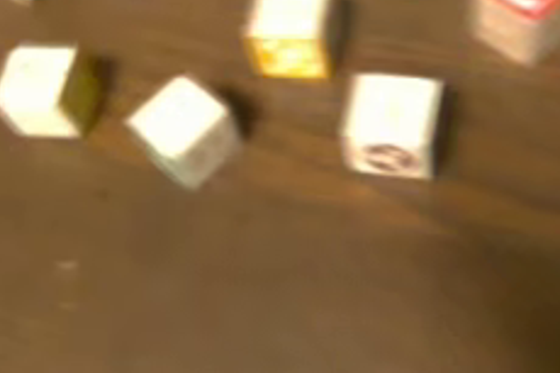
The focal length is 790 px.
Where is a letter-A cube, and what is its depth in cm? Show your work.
Location: (181, 123)
Endpoints: (154, 97), (219, 162)
Span in pixels = sqrt((219 - 154)^2 + (162 - 97)^2) = 92 px
Real span ≈ 3.8 cm
Depth = focal length * real span / span in pixels = 790 * 3.8 / 92 = 32.6 cm
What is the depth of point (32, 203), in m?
0.352
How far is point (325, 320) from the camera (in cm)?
30.1
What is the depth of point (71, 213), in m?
0.346
